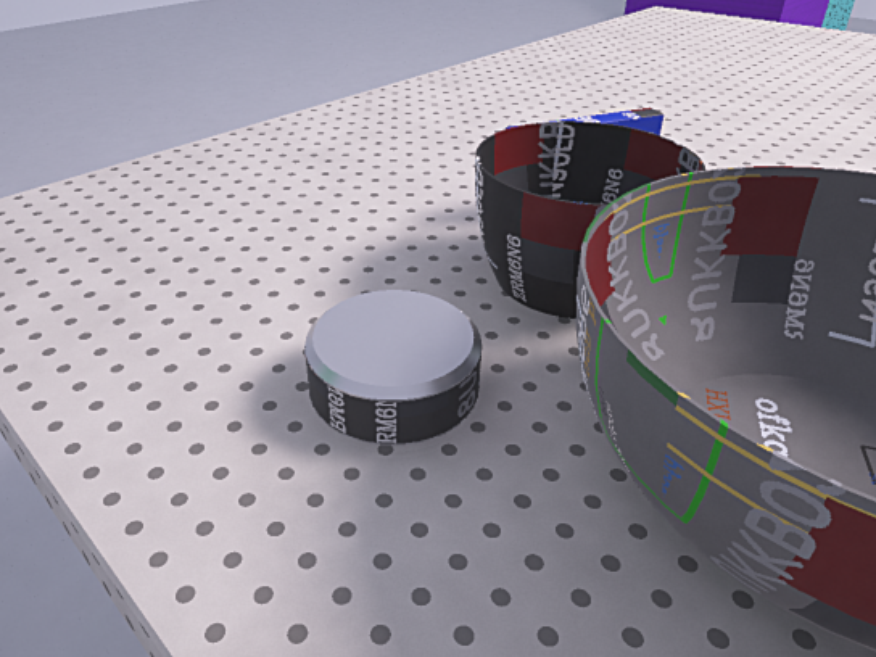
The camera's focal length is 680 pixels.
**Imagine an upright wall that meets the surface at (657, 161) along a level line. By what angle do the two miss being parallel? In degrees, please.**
~3 degrees

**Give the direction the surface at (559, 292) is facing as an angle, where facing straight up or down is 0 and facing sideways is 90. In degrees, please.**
~72 degrees

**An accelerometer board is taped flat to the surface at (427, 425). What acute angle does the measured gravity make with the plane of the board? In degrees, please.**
~0 degrees

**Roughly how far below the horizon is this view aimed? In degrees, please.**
~36 degrees

